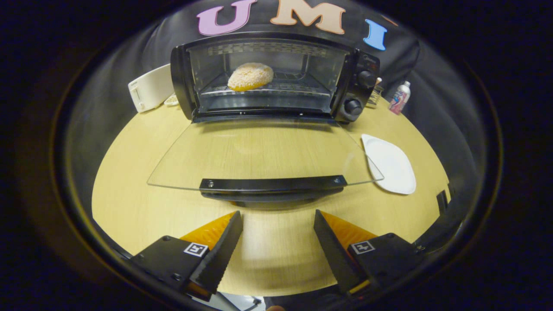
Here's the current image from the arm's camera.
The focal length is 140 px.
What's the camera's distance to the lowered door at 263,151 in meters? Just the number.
0.222
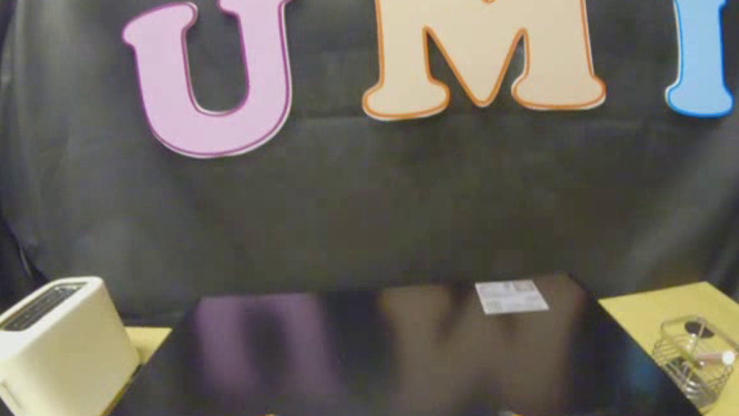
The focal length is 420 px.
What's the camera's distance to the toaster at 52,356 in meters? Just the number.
0.338
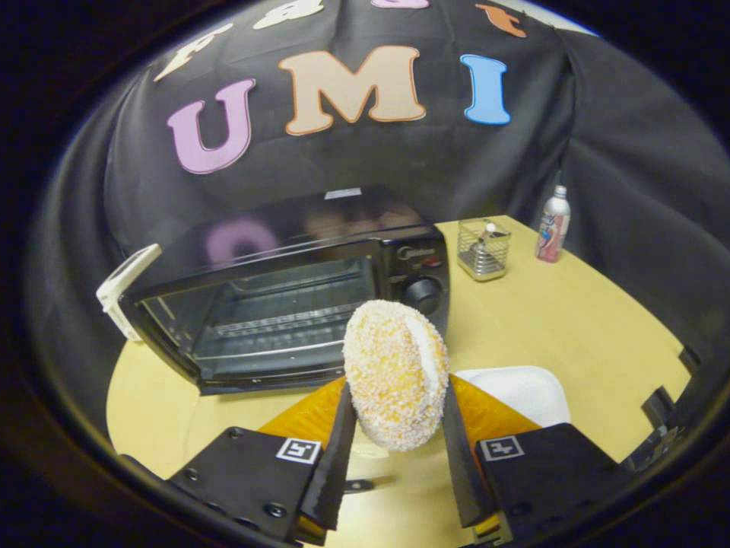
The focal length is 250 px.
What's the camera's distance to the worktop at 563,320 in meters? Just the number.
0.288
